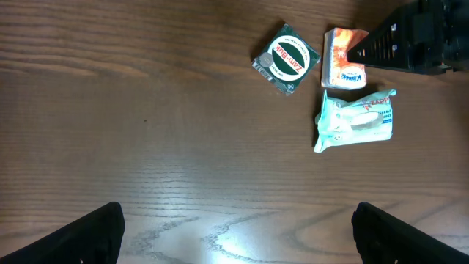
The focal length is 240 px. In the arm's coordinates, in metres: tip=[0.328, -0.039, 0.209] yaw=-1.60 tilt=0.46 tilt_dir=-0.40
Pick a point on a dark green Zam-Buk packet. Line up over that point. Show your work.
Dark green Zam-Buk packet: pixel (283, 63)
Where the gripper would land: (205, 153)
Gap right in the image ≈ 0.095 m
Gap up in the image ≈ 0.115 m
Image right, in the arm's axes = (cos(yaw), sin(yaw)) = (cos(-1.60), sin(-1.60)) = (-0.029, -1.000)
Image up, in the arm's axes = (-sin(yaw), cos(yaw)) = (1.000, -0.029)
Move = gap right * image right + gap up * image up = 0.095 * (-0.029, -1.000) + 0.115 * (1.000, -0.029) = (0.112, -0.098) m
New position = tip + move = (0.328, -0.039) + (0.112, -0.098) = (0.440, -0.137) m
Distance to move = sqrt(0.112^2 + (-0.098)^2) = 0.149 m
Lined up to begin with (within 0.02 m)? 0.149 >= 0.02, so no
